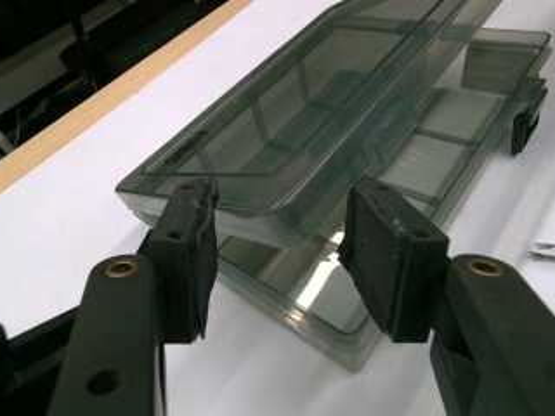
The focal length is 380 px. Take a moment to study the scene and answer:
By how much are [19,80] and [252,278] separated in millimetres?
1578

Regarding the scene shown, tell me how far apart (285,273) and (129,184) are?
0.088 m

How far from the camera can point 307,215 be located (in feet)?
0.350

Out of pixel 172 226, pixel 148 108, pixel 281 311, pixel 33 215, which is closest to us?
pixel 172 226

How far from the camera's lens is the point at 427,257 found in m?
0.079

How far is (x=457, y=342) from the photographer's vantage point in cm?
7.3

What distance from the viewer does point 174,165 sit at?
200 millimetres

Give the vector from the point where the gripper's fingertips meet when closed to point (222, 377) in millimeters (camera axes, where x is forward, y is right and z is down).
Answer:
(48, -27, 70)

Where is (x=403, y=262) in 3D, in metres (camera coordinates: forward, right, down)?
(0.080, 0.026, 0.011)

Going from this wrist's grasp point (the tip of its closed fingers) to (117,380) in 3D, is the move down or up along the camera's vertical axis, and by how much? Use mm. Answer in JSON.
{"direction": "down", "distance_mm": 22}

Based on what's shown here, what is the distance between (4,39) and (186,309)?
1710mm

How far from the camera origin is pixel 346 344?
0.122 metres

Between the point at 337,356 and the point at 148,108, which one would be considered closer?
the point at 337,356

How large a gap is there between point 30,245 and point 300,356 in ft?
0.645

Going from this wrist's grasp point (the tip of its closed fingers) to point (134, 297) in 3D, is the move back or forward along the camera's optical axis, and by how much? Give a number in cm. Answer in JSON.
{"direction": "back", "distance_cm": 4.7}

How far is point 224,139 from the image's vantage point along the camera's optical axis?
0.224 meters

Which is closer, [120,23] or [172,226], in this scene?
[172,226]

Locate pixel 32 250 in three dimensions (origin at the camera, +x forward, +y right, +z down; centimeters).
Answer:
(23.7, -16.1, 2.8)

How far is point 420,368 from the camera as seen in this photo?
147 mm

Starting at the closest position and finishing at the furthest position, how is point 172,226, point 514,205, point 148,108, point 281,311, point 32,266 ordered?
point 172,226 → point 281,311 → point 514,205 → point 32,266 → point 148,108

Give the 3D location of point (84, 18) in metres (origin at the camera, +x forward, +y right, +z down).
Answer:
(1.380, -0.734, -0.721)

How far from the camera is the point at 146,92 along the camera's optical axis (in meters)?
0.343

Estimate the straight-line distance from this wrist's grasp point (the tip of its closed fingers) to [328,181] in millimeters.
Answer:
15

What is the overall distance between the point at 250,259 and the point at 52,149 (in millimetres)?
279

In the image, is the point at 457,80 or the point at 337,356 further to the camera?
the point at 457,80

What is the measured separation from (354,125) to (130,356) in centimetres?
9.6

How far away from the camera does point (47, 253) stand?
233mm
